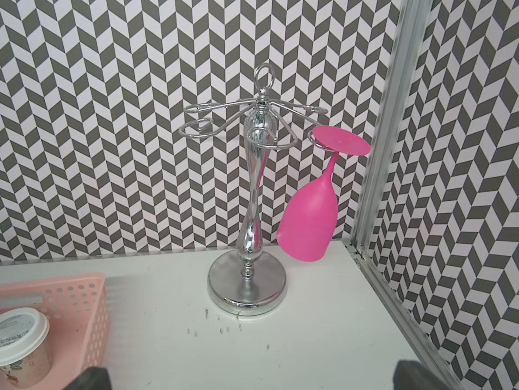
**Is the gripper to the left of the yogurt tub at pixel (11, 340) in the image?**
no

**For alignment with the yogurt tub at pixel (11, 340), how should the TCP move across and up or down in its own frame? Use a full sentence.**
The in-plane displacement from the gripper axis to the yogurt tub at pixel (11, 340) amounts to 0.271 meters left and 0.205 meters down.

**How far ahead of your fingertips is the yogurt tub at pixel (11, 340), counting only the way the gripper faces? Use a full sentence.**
The approach-axis offset between the TCP and the yogurt tub at pixel (11, 340) is 0.184 meters.

